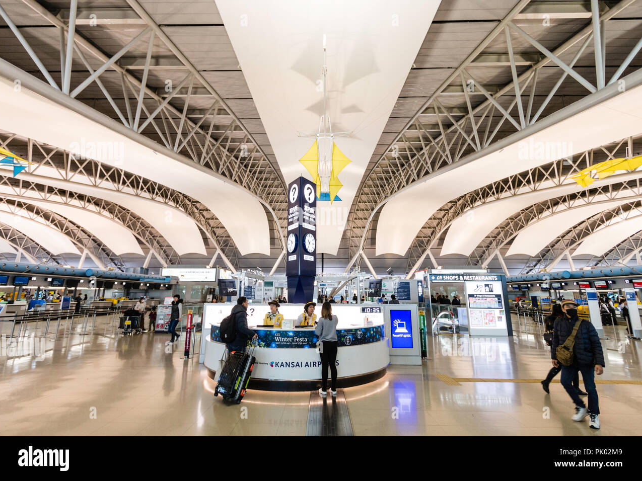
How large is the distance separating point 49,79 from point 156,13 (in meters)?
3.15

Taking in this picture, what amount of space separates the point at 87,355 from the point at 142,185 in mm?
20501

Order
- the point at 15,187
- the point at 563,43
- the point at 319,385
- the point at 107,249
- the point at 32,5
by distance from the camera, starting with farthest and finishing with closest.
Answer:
the point at 107,249, the point at 15,187, the point at 563,43, the point at 32,5, the point at 319,385

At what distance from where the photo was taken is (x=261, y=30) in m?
7.56

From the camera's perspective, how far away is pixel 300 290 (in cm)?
934

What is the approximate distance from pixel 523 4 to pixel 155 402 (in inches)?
471

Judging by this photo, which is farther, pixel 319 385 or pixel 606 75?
pixel 606 75

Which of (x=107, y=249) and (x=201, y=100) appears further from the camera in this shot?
(x=107, y=249)

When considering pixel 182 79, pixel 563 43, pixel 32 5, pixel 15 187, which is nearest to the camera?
pixel 32 5

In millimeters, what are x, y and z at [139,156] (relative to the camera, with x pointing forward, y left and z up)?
(14524, 8714, 4018)

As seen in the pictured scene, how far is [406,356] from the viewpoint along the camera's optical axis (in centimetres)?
826

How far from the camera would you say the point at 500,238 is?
41.0 m

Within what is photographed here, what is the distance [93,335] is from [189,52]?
12226 millimetres

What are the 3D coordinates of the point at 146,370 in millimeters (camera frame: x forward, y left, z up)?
(7313, 4217, -3141)

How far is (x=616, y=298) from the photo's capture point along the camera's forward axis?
29154 millimetres

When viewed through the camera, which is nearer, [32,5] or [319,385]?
[319,385]

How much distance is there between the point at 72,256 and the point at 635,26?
197 ft

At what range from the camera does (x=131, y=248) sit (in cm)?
3806

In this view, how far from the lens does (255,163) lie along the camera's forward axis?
25.2 meters

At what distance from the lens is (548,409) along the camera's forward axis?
476 cm

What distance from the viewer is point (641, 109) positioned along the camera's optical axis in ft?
31.2

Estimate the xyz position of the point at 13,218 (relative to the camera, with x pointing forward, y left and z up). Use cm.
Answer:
(3344, 3394, 242)
